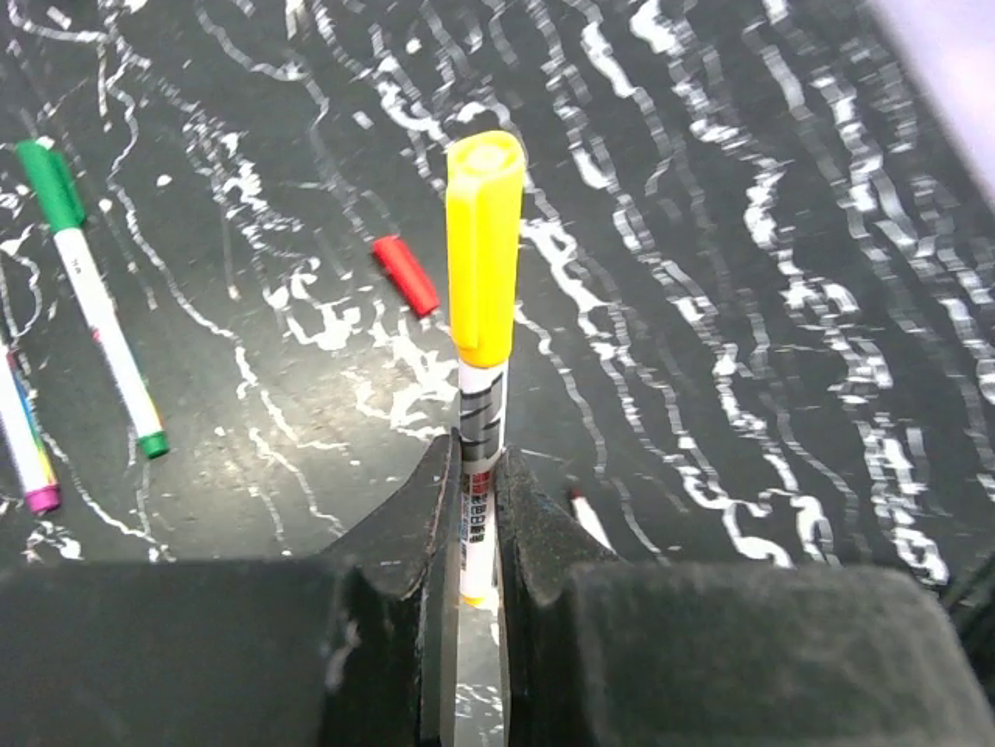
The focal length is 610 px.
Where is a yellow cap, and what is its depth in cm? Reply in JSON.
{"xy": [488, 159], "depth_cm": 9.4}
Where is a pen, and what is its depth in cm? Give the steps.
Pixel: (50, 178)
Endpoints: (34, 140), (161, 453)
Apparent size = √((161 - 34)² + (453 - 140)²) = 338 px
Physical size ≈ 14.1 cm
Distance from the camera = focal length · physical size / apparent size = 610 · 14.1 / 338 = 25.4 cm
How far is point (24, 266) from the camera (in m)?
0.25
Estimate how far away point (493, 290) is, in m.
0.10
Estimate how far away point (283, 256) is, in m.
0.29
